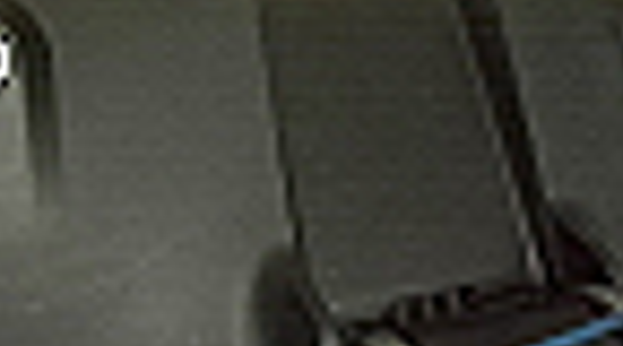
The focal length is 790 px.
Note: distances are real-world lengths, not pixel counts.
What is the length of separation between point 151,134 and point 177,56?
5.2 centimetres

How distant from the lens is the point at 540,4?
1.978 ft

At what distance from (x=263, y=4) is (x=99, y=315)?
240mm

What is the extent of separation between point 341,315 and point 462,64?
22.2cm

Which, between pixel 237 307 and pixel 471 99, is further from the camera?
pixel 471 99

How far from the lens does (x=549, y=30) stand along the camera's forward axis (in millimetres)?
601

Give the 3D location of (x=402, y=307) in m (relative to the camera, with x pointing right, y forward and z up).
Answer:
(0.062, 0.536, -0.089)

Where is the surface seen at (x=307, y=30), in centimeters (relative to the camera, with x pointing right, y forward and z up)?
(-0.3, 57.9, 10.5)

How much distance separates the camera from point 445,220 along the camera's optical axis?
0.566 meters

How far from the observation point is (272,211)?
500 mm

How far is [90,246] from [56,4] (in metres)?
0.144

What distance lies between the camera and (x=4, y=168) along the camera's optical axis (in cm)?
46.9

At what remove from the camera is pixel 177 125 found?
497mm

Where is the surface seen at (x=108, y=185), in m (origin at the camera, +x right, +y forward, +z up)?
(-0.114, 0.482, -0.006)

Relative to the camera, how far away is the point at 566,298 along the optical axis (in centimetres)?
48.4

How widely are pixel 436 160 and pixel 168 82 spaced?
0.201m

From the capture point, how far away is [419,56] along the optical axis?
0.603 m

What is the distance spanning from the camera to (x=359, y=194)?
55.2 centimetres
